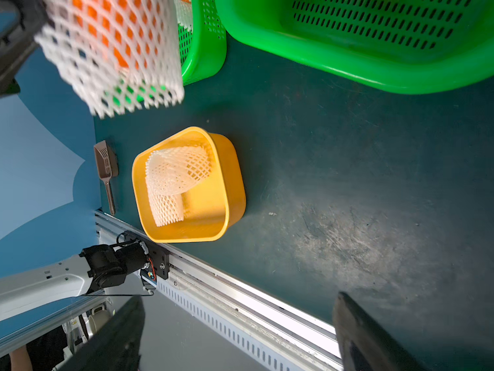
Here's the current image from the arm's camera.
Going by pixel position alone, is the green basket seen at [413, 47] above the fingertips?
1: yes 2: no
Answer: 1
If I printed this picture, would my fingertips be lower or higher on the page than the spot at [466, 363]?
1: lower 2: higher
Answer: 2
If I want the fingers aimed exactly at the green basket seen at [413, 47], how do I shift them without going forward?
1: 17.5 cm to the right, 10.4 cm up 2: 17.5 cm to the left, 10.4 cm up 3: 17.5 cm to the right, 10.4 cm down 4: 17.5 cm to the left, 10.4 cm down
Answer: 1
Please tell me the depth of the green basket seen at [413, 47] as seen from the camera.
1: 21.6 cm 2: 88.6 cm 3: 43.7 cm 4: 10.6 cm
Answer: 1
